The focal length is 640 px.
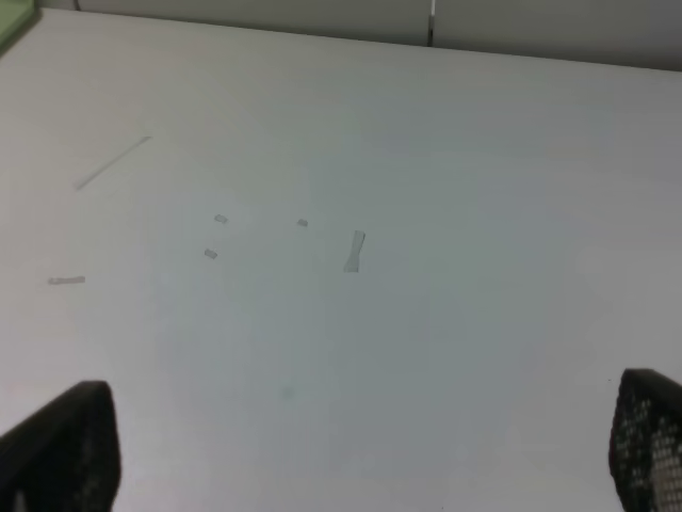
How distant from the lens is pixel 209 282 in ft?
1.547

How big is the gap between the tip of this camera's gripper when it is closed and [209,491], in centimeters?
28.4

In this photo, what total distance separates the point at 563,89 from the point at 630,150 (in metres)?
0.096

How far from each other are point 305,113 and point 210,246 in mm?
177

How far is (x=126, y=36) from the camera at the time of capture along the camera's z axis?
0.699 meters

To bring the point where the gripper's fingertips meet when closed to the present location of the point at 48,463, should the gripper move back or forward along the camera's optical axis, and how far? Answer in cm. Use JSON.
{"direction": "back", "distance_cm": 2.6}

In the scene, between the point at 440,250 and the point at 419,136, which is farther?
the point at 419,136

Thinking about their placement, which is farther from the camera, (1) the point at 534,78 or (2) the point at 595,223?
(1) the point at 534,78

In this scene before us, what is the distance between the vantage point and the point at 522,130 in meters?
0.568

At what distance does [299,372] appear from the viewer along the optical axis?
1.376 ft

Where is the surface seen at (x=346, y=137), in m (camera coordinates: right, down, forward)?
(0.007, -0.110, 0.574)

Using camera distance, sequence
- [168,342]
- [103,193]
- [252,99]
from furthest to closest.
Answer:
[252,99] → [103,193] → [168,342]

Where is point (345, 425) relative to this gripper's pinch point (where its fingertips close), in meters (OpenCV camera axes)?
(0.000, 0.071, 0.275)

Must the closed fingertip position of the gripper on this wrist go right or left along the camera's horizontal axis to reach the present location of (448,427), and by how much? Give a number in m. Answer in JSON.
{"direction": "right", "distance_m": 0.062}

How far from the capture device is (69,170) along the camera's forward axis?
559 mm

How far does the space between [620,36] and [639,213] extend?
21.4cm

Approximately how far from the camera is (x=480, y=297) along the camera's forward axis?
45.2 cm

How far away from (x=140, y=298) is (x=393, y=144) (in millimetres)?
251

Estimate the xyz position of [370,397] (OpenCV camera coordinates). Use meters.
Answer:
(0.020, 0.087, 0.406)

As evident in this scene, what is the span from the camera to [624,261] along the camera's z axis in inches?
18.41

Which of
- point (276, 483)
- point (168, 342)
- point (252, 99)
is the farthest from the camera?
point (252, 99)

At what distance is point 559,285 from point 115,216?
0.346 m

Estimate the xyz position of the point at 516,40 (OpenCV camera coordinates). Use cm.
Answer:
(17.5, -21.7, 63.8)

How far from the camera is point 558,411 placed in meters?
0.395

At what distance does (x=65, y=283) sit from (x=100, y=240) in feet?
0.145

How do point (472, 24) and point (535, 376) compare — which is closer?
point (535, 376)

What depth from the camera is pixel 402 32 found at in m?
0.659
